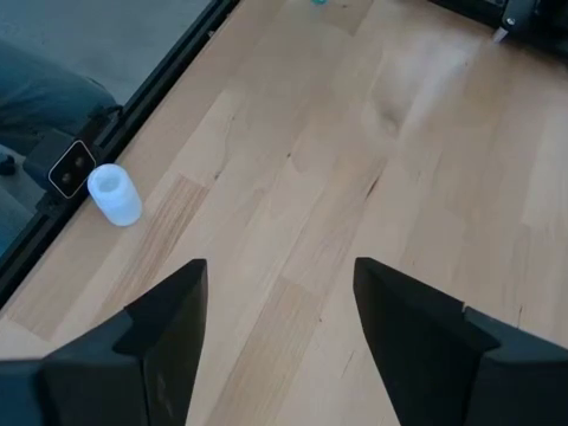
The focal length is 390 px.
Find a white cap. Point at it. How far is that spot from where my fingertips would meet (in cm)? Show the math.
Where the fingertips would meet: at (291, 275), depth ≈ 10.9 cm
White cap: at (113, 189), depth ≈ 31.0 cm
Forward = object depth − fingertip depth = 31.0 − 10.9 = 20.1 cm
Right of the fingertips ≈ -12.4 cm
Down from the fingertips ≈ -3.4 cm
Straight-line distance = √(forward² + right² + down²) = √(20.1² + (-12.4)² + (-3.4)²) = 23.9 cm
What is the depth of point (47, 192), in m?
0.336
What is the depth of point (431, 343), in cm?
7.4
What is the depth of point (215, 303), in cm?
33.0
